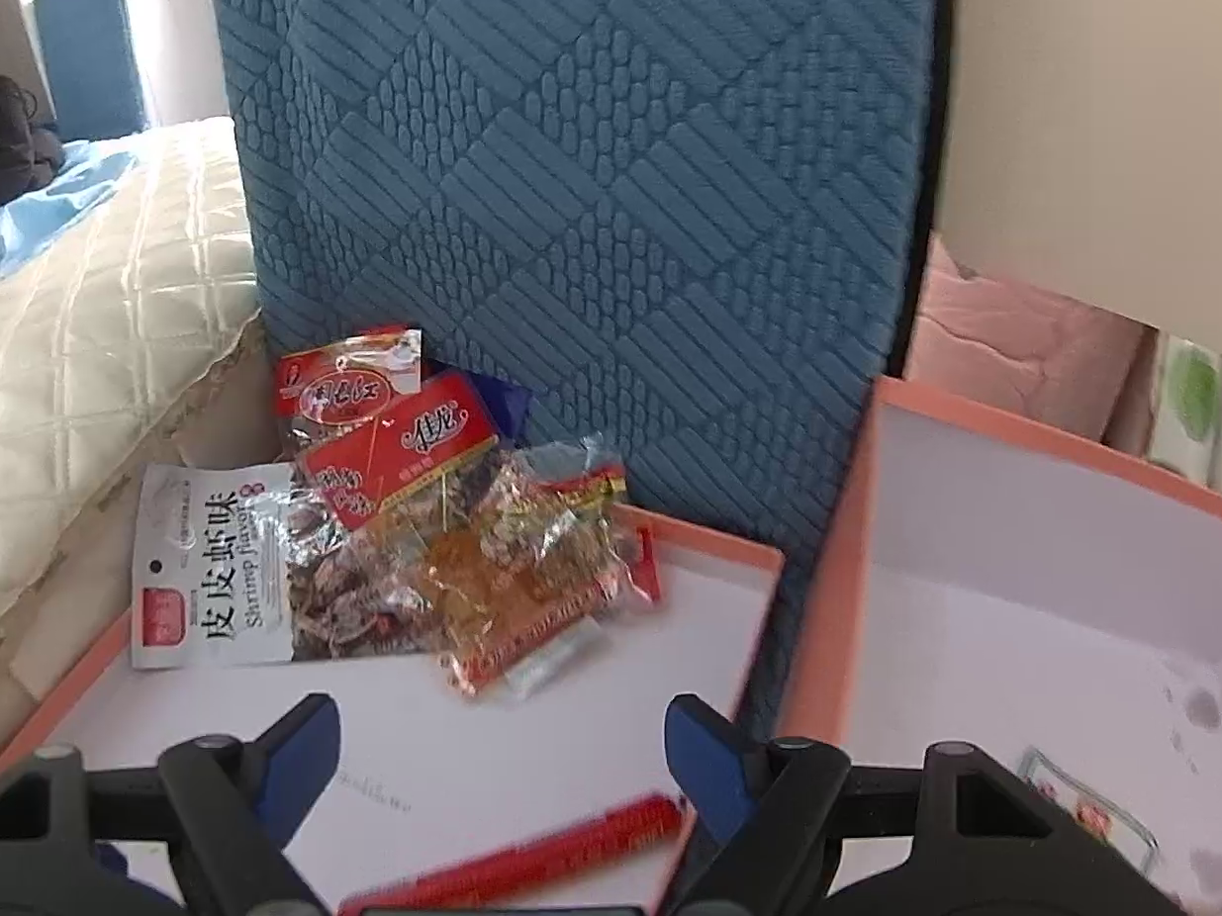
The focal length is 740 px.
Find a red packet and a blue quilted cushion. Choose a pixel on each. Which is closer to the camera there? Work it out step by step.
Red packet: at (438, 427), depth ≈ 37.4 cm
Blue quilted cushion: at (630, 164), depth ≈ 28.4 cm
Depths: 28.4 < 37.4
Closer to the camera: blue quilted cushion
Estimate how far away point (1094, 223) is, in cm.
23.7
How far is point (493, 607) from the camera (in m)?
0.34
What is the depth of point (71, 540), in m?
0.32
